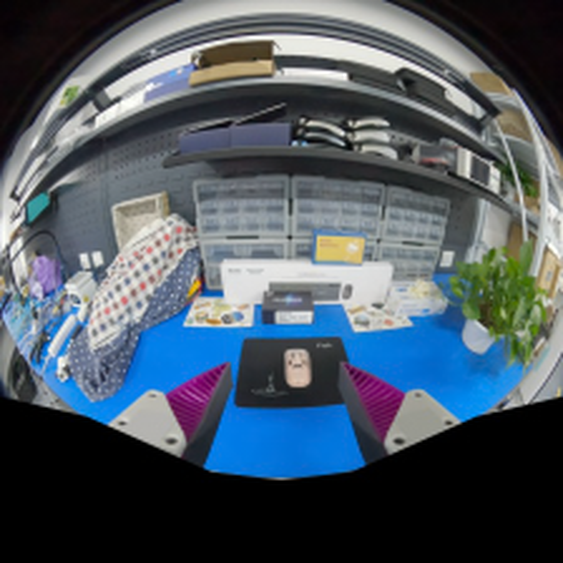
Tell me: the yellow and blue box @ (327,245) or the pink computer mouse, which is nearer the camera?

The pink computer mouse

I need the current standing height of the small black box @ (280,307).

Roughly 55 mm

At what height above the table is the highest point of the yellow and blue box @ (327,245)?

Roughly 237 mm

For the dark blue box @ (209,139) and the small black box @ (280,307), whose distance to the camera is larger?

The small black box

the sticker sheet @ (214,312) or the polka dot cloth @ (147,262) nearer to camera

The polka dot cloth

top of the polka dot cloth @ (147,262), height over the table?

Roughly 263 mm

